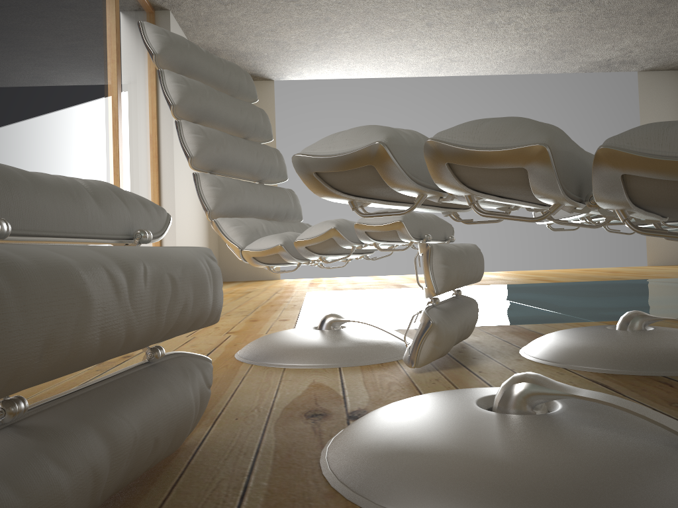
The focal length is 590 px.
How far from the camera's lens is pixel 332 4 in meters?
5.08

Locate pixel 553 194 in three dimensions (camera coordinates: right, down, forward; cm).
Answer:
(21, -4, 57)

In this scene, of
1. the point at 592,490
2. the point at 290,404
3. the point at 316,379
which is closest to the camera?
the point at 592,490

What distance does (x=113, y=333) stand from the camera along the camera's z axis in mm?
555

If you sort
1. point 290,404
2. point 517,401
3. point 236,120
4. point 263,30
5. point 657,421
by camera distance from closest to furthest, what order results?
point 657,421, point 517,401, point 290,404, point 236,120, point 263,30

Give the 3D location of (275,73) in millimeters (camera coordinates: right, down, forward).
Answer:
(-757, -1929, 6952)

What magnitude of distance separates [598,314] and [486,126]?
2.08 meters

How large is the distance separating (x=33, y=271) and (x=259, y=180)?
154 cm

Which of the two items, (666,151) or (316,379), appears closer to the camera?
(666,151)

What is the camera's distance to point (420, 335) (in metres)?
1.34

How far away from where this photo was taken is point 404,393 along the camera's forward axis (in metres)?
1.16

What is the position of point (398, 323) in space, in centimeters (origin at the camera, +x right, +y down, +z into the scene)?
(24, 34, 233)

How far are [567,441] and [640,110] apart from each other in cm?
777

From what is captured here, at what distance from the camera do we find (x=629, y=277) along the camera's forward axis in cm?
496

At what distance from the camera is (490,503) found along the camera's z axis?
59 centimetres

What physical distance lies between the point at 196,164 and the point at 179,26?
4.32m

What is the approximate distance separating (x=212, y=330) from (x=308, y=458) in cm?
156

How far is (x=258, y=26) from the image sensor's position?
5.50 meters

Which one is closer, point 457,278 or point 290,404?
point 290,404

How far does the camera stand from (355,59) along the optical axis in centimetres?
653

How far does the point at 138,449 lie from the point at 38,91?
278cm

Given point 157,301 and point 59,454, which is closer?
point 59,454

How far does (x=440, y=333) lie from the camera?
4.43 feet
